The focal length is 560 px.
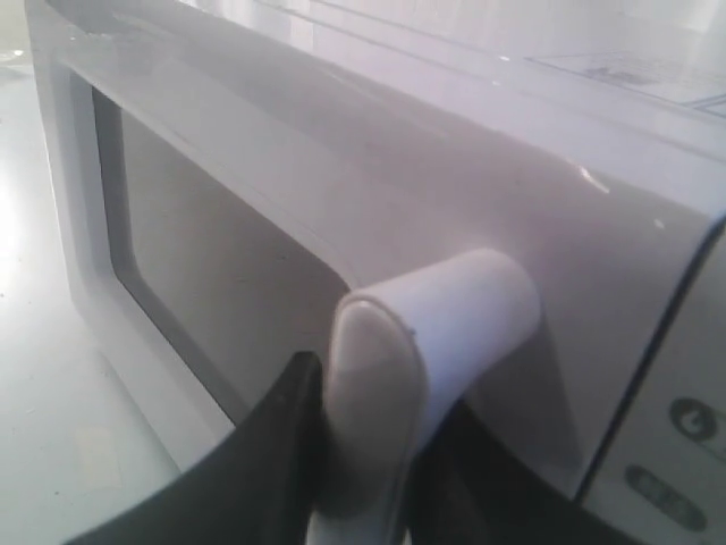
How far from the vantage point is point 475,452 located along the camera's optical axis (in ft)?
0.260

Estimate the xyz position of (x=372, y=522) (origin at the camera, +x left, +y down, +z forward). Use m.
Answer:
(-0.002, 0.045, 0.091)

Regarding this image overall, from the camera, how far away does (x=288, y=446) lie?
0.250ft

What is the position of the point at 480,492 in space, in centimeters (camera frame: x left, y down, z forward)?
(-1.4, 3.0, 6.8)

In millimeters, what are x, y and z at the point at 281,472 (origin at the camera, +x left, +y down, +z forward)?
(10, 29, 73)

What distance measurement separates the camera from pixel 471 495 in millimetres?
68

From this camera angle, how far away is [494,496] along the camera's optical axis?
2.64 inches

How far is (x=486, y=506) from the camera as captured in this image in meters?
0.065

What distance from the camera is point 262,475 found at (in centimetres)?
6.9

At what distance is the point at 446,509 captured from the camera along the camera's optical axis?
6.5cm

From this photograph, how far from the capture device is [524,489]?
70 mm

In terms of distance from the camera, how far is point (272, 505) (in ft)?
0.214
